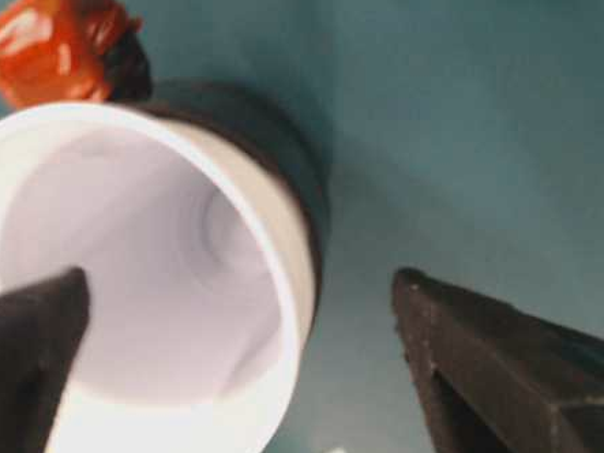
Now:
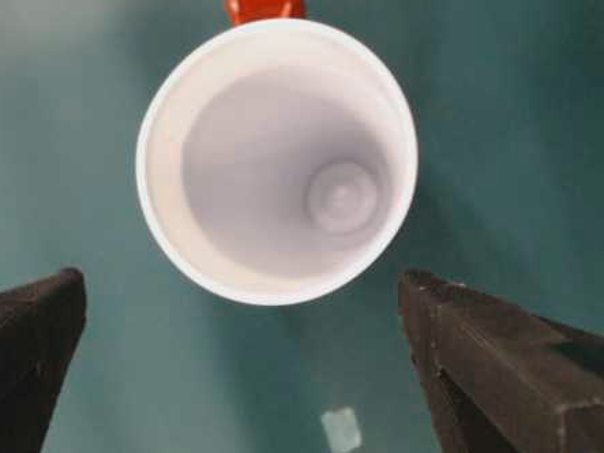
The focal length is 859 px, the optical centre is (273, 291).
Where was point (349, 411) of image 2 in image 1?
[340, 452]
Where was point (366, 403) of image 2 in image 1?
[358, 440]
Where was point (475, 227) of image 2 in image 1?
[433, 204]
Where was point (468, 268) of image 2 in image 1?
[437, 257]
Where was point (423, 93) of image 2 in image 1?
[321, 46]
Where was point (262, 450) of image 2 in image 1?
out of view
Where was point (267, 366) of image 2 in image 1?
hidden
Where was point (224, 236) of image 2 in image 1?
[97, 365]
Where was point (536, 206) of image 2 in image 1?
[508, 158]
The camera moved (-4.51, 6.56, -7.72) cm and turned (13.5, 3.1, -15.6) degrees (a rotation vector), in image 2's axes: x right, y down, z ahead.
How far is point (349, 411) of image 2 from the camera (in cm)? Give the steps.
Same point in image 1: (340, 452)
Lens distortion: small
With the camera's turn undone = (340, 452) rotated by (-13.5, -3.1, 15.6) degrees = (219, 680)
Parallax in y = 680 - 411 = 269 px
Pixels from centre = 680 - 291 = 389 px
Depth = (focal length × move down - pixels from centre × move ahead) / parallax = (859 × 6.56 - 389 × (-7.72)) / 269 = (5635.04 - (-3003.08)) / 269 = 8638.12 / 269 = 32.1 cm
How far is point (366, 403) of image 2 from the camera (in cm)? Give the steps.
Same point in image 1: (358, 440)
Lens distortion: small
With the camera's turn undone = (358, 440) rotated by (-13.5, -3.1, 15.6) degrees = (241, 671)
Parallax in y = 671 - 403 = 268 px
Pixels from centre = 671 - 291 = 380 px
Depth = (focal length × move down - pixels from centre × move ahead) / parallax = (859 × 6.56 - 380 × (-7.72)) / 268 = (5635.04 - (-2933.6)) / 268 = 8568.64 / 268 = 32.0 cm
